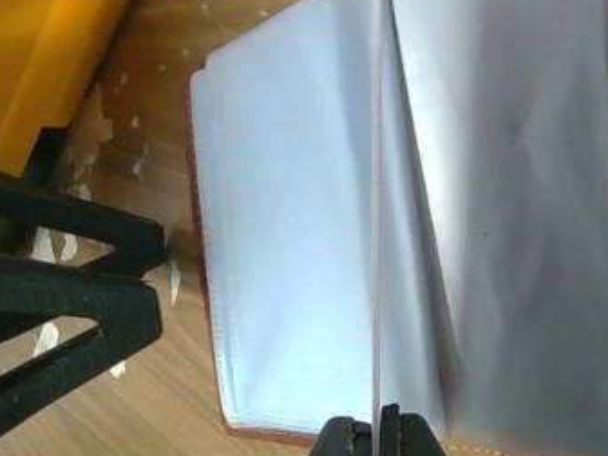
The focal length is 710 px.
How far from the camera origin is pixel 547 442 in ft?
0.333

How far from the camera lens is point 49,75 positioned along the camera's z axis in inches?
9.15

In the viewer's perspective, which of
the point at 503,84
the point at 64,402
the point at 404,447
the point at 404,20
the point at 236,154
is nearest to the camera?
the point at 404,447

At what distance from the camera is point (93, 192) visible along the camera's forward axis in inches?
11.01

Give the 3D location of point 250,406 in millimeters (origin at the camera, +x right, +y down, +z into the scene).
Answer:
(-13, 44, 178)

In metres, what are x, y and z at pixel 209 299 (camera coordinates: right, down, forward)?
(-0.025, 0.019, 0.197)

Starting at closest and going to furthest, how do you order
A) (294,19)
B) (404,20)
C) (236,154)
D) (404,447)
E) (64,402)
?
(404,447), (404,20), (294,19), (236,154), (64,402)

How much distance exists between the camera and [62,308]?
0.174m

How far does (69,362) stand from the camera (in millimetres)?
179

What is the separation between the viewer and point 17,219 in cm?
22.0

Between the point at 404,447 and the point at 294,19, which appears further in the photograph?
the point at 294,19

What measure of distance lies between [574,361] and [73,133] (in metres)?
0.242

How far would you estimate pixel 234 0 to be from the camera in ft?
0.654

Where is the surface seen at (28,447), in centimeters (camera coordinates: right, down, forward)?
(-13.0, 10.4, 35.0)

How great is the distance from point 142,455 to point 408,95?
0.175 metres

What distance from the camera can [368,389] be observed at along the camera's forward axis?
0.465 feet

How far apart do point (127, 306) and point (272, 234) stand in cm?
4.2

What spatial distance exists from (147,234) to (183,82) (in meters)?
0.049

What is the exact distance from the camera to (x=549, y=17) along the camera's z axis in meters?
0.099

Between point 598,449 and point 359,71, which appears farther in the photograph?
point 359,71

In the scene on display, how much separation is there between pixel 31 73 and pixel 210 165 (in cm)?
7.9

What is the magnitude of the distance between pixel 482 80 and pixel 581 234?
0.032 metres

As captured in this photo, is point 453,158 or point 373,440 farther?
point 453,158
